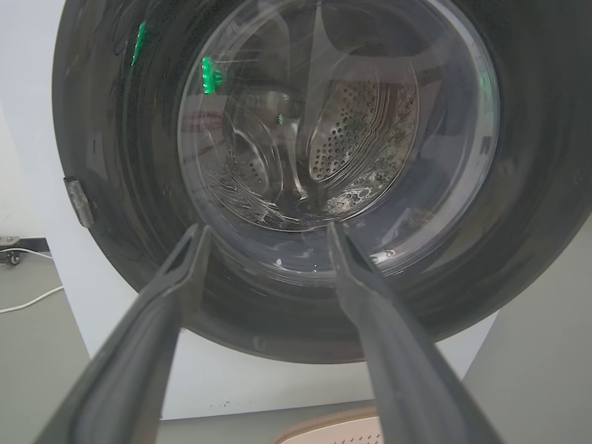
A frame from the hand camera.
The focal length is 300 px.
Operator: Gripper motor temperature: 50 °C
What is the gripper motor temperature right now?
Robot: The gripper motor temperature is 50 °C.
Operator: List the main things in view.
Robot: Washing machine, two gripper fingers, white cable, part of a pale pink object with holes, floor
Operator: Between the point at (x=278, y=293) and the point at (x=510, y=316), how much farther out is the latter? Answer in cm. Leave out the unit.
Robot: 42.0
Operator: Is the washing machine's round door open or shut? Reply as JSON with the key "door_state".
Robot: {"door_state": "shut"}
Operator: Range to the point at (x=227, y=359)? Answer in cm. Leave out the unit.
Robot: 44.1
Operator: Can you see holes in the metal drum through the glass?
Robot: Yes, the metal drum has many small holes in it.
Operator: From the camera, how far is the door seen at (x=549, y=184)? Answer in cm. Leave out the unit.
Robot: 32.0
